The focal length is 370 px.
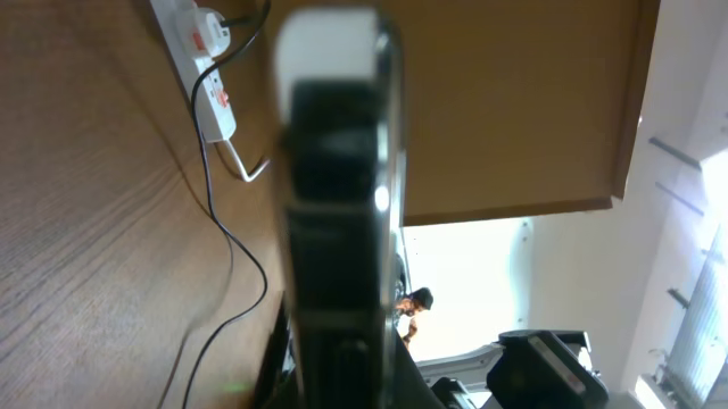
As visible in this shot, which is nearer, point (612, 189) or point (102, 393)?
point (102, 393)

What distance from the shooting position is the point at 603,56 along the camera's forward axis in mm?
817

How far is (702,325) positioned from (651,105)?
1517 mm

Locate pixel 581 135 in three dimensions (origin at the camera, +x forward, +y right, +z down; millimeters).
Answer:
(883, 523, -168)

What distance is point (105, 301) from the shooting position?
0.28 m

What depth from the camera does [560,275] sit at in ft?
10.10

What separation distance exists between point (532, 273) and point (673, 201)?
1.11 meters

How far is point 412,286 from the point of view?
3.13 m

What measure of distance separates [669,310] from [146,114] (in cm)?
341.3

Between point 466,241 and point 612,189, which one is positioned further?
point 466,241

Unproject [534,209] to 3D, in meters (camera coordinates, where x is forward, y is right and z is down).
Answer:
(0.945, 0.435, 0.010)

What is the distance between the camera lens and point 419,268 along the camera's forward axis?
3.08 m

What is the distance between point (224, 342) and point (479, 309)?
10.169 feet

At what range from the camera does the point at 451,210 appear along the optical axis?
947 millimetres

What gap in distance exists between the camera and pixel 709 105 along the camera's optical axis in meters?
2.43

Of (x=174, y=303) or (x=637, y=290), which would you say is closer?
(x=174, y=303)

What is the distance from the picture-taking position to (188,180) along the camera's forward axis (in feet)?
1.37
